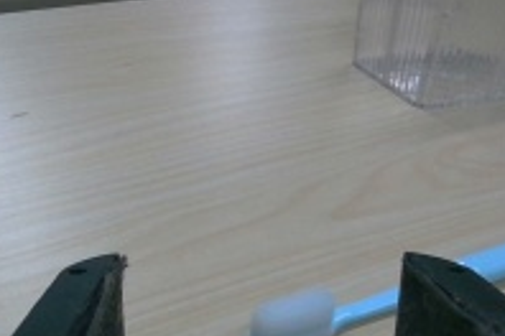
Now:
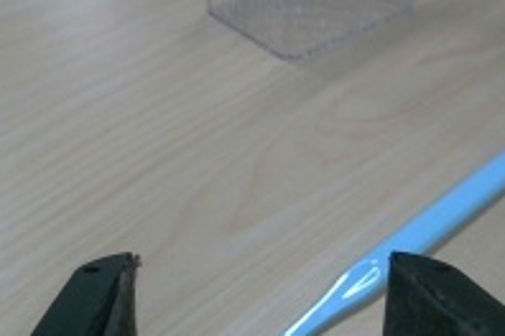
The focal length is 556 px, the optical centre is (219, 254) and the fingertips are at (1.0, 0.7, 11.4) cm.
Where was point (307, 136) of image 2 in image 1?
[425, 164]
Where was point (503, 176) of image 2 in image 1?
out of view
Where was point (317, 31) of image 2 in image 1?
[453, 92]
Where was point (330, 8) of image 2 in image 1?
[470, 78]
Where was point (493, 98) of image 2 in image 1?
out of view
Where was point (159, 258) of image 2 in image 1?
[260, 223]
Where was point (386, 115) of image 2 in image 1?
out of view
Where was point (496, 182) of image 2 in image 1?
out of view
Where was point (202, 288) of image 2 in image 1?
[296, 253]
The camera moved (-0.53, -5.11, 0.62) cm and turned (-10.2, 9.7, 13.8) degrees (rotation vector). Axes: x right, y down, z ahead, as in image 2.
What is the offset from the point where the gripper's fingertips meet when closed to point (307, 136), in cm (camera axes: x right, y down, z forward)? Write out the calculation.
In image 1: (425, 164)
Lens distortion: small
With the camera's turn undone = (425, 164) rotated by (10.2, -9.7, -13.8) degrees = (293, 29)
Shift in y = 29 - 136 = -107 px
Pixels from centre = 29 - 254 = -225 px
Depth = (focal length * move down - pixels from centre * move ahead) / shift = (556 * (-5.11) - (-225) * 0.62) / (-107) = (-2841.16 - (-139.5)) / (-107) = -2701.66 / (-107) = 25.2 cm
Right of the camera = (x - centre x) * depth / focal length = (307 - 219) * 25.2 / 556 = 4.0 cm
Down from the camera = (y - centre y) * depth / focal length = (136 - 254) * 25.2 / 556 = -5.3 cm
Offset = (right, down, depth) - fingertips = (4.0, -5.3, 25.2) - (1.0, 0.7, 11.4) = (3.0, -6.0, 13.8) cm
Would the fingertips close on that exact spot? no
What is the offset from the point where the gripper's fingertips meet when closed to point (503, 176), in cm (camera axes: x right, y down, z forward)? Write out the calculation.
In image 1: out of view, so can't triangulate
Estimated depth ≈ 22.2 cm
Right of the camera ≈ 11.5 cm
Down from the camera ≈ -3.1 cm
Offset = (right, down, depth) - fingertips = (11.5, -3.1, 22.2) - (1.0, 0.7, 11.4) = (10.5, -3.8, 10.8) cm
Would the fingertips close on that exact spot? no
